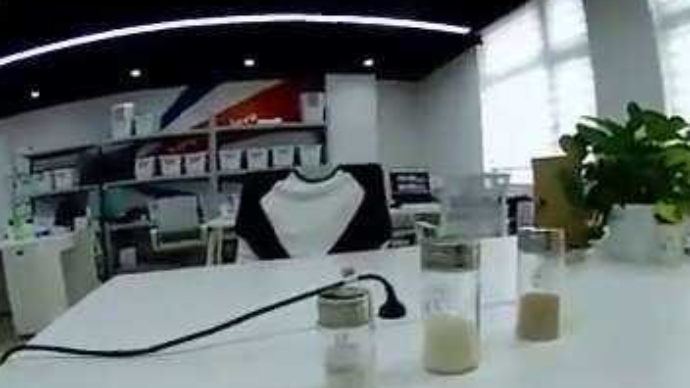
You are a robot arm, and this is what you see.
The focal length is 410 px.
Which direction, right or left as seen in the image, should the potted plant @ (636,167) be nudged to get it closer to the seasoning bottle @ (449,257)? Left
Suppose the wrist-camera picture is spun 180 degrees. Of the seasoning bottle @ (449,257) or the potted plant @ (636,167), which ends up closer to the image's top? The seasoning bottle
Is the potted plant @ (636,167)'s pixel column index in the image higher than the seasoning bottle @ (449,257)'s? Yes
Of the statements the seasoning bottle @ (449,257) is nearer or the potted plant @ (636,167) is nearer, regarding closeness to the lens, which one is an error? The potted plant is nearer
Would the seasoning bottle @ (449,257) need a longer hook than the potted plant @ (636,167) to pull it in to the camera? No
